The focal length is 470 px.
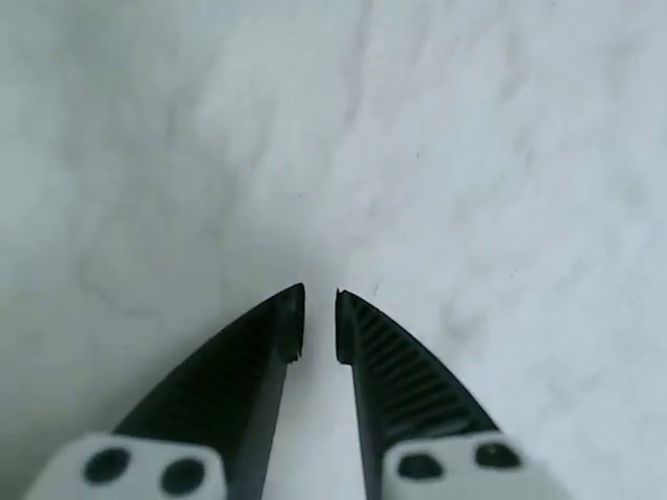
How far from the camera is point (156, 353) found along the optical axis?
0.143 m

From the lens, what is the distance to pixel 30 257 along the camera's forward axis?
5.54 inches

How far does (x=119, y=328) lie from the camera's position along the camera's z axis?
14.4 centimetres

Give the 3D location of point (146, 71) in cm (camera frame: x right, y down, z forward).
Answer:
(-6.2, -5.7, 14.9)

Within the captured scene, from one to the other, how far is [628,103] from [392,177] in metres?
0.080

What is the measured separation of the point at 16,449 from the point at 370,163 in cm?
13.8

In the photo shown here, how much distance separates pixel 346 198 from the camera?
14.5 cm

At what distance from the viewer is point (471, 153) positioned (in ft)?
0.482

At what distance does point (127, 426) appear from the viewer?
8.6cm

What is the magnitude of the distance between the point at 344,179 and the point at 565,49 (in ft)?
0.270

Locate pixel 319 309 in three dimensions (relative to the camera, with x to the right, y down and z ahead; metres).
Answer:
(-0.007, 0.018, 0.143)

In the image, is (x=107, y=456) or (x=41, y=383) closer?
(x=107, y=456)

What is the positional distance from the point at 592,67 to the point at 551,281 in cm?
7.0

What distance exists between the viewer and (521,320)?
14.3cm

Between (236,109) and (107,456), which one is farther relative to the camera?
(236,109)

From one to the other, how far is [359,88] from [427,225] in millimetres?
48

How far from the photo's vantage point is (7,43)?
14.5cm

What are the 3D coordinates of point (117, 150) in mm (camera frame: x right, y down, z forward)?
(-70, -31, 147)

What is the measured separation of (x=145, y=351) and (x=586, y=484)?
0.138 meters

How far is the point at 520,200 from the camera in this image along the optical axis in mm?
146

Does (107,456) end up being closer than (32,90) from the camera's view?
Yes
